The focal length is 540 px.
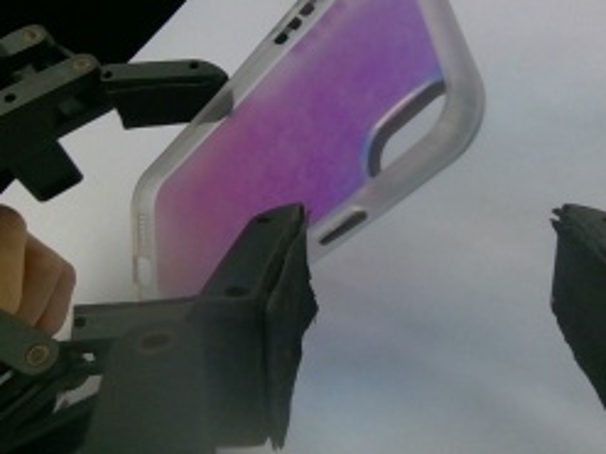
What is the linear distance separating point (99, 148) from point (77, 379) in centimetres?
32.9

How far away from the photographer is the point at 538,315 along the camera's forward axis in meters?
0.191

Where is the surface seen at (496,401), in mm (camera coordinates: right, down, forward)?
(70, 63, 185)

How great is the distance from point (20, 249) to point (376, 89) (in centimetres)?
14.3

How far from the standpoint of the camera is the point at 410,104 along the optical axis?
11.4 centimetres

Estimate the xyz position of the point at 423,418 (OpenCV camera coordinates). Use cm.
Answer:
(4.6, 7.2, 19.9)

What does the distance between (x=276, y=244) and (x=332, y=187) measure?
50 mm

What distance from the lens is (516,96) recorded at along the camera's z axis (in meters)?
0.247

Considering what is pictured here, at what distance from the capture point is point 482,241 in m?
0.219

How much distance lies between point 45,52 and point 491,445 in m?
0.204

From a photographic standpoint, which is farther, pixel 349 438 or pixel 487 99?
pixel 487 99

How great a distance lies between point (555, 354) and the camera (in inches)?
7.12

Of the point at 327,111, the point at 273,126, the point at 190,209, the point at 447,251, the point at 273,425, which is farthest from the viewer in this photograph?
the point at 447,251

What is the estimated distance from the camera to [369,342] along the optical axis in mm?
228

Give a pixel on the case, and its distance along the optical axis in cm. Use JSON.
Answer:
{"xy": [320, 136], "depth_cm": 14.3}

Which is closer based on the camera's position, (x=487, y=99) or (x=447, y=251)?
(x=447, y=251)

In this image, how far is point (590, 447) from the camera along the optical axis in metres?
0.161

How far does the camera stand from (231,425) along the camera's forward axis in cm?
7.9
